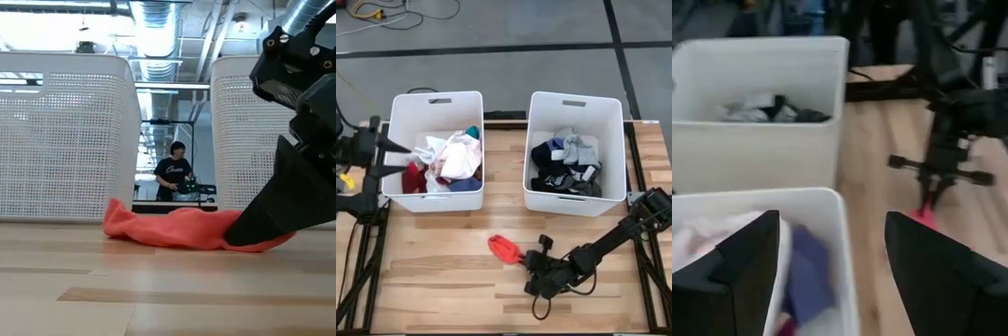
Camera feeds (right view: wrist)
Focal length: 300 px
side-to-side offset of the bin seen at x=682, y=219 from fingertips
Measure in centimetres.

left by 16.5 cm

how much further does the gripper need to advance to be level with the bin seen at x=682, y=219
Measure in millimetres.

approximately 234 mm

